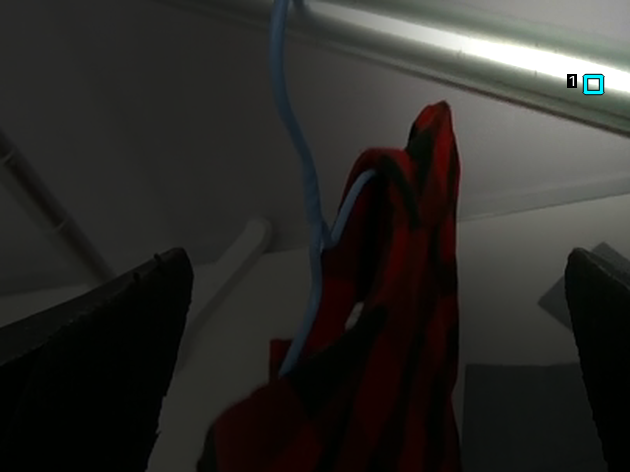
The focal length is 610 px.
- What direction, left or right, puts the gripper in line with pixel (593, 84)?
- Right, I think.
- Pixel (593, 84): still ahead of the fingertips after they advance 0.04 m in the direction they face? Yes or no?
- no
